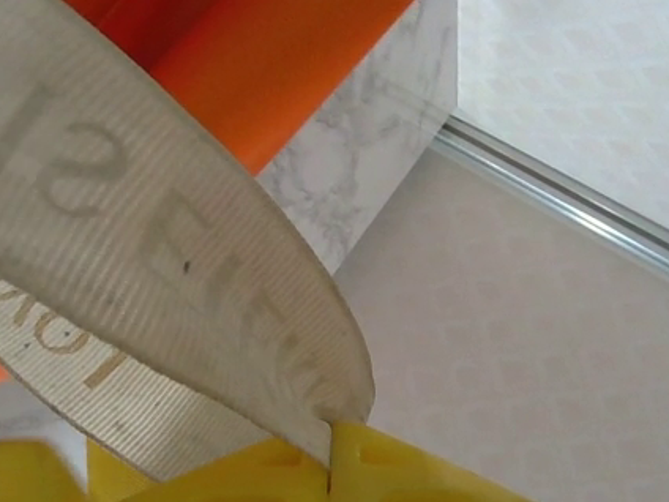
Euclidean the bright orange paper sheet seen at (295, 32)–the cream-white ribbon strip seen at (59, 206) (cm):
12.0
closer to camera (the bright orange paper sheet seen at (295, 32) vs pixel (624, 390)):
bright orange paper sheet seen at (295, 32)
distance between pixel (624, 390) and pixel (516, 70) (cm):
36.8
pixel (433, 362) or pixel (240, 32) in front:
pixel (240, 32)
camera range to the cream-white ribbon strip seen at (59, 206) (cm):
6.1
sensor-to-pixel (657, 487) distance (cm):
64.7
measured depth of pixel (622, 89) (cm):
54.5
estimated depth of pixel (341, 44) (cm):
16.9
